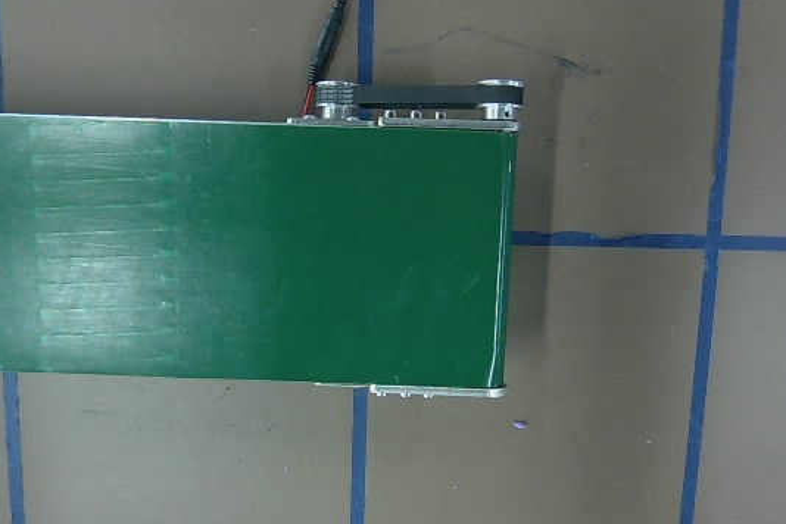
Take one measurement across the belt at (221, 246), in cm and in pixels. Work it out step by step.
Real size ≈ 14.7 cm
Opposite edges: (220, 377), (223, 121)
Size in the image = √((223 - 220)² + (377 - 121)²) = 256 px
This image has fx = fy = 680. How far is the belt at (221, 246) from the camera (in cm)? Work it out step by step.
Distance = focal length · real size / size in the image = 680 · 14.7 / 256 = 39.0 cm
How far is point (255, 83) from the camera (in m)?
0.44
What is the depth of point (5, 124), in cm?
38.0
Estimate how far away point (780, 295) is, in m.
0.47
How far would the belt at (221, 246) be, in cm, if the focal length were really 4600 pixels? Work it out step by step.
Distance = focal length · real size / size in the image = 4600 · 14.7 / 256 = 264.1 cm
